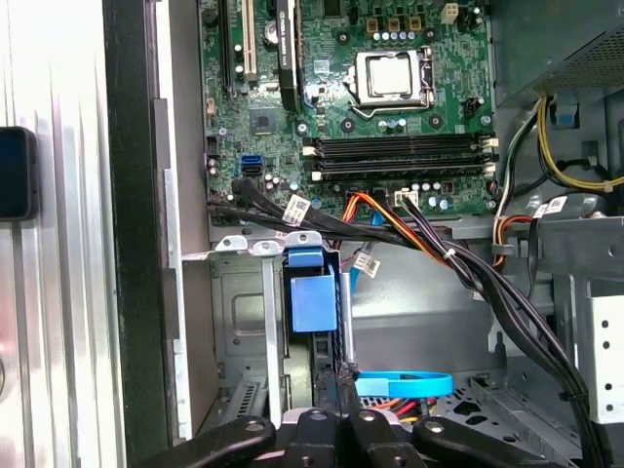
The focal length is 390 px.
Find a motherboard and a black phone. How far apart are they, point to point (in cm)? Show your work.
Motherboard: pixel (338, 97), depth ≈ 32.7 cm
Black phone: pixel (18, 141), depth ≈ 32.4 cm
Gap across the image ≈ 27.5 cm
Depth gap = 32.7 - 32.4 = 0.3 cm
Distance = √(gap across the image² + depth gap²) = √(27.5² + 0.3²) = 27.5 cm
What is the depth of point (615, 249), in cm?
20.9
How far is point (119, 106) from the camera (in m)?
0.166
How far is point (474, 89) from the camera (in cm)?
33.1
